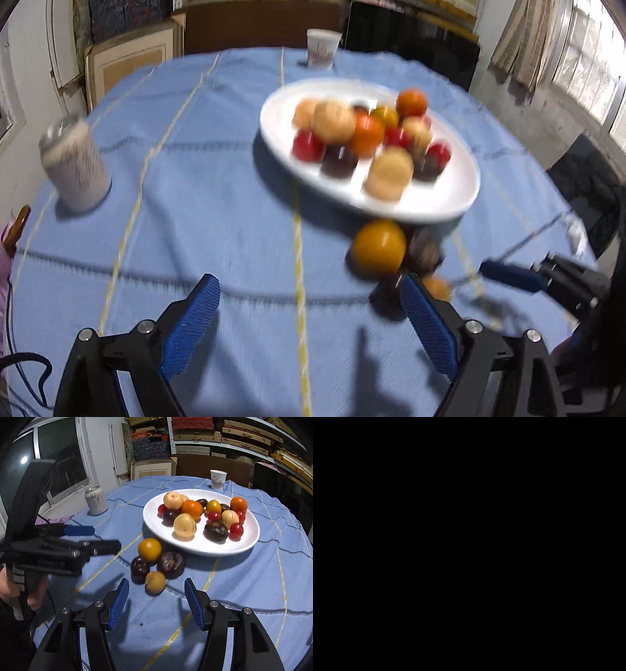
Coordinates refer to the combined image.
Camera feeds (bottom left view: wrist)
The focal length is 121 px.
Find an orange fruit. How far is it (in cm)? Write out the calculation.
Location: (149, 549)
Opposite edges: (143, 558), (156, 539)
Apparent size = √((156 - 143)² + (558 - 539)²) = 23 px
Actual size ≈ 3.5 cm
Depth = focal length · actual size / apparent size = 121 · 3.5 / 23 = 18.4 cm
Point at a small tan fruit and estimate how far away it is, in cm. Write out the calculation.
Location: (155, 580)
Opposite edges: (144, 582), (165, 584)
Apparent size = √((165 - 144)² + (584 - 582)²) = 21 px
Actual size ≈ 2.6 cm
Depth = focal length · actual size / apparent size = 121 · 2.6 / 21 = 15.0 cm
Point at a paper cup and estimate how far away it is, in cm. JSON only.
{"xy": [218, 479], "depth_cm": 38.0}
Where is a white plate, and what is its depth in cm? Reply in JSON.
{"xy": [248, 538], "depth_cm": 18.1}
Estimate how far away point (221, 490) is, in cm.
41.4
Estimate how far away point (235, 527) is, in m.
0.186
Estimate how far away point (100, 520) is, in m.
0.326
